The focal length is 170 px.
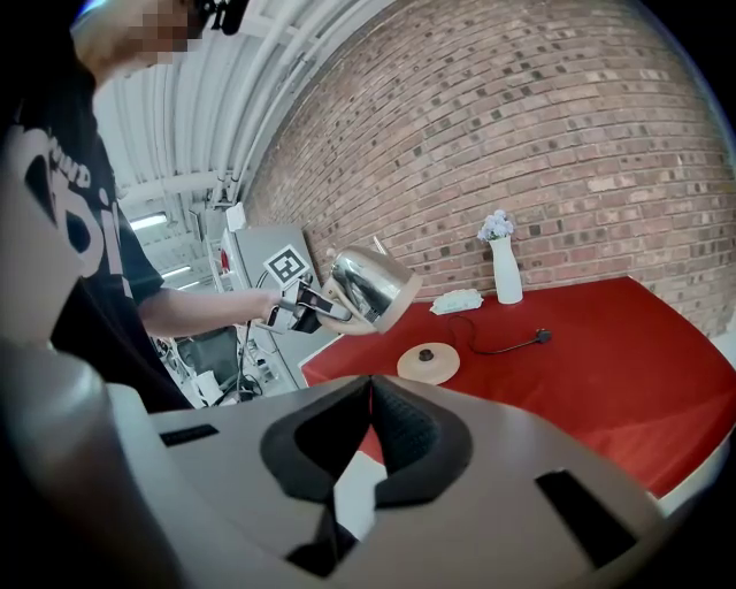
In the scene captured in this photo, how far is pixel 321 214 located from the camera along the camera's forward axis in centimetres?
118.7

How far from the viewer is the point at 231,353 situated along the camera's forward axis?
1131 mm

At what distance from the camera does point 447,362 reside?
0.377 m

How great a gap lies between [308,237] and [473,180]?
123.3 cm

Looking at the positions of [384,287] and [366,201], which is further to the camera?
[366,201]

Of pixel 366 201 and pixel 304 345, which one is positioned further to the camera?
pixel 304 345

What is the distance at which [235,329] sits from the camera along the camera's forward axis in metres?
1.227

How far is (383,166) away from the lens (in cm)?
77.5

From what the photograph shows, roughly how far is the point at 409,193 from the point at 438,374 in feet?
2.497

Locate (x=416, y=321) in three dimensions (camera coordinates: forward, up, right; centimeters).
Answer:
(69.2, -12.8, 19.7)

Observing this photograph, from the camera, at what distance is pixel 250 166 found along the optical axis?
1598 mm

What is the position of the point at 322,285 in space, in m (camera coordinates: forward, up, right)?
(1.461, 0.038, -0.399)

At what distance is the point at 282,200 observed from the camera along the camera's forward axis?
148.8cm

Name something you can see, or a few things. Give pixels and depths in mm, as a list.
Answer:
- kettle [370,285]: 322 mm

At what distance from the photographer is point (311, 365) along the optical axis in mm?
603

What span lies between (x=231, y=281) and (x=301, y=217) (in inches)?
30.65

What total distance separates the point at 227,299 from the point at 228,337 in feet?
4.374

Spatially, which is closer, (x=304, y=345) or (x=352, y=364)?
(x=352, y=364)
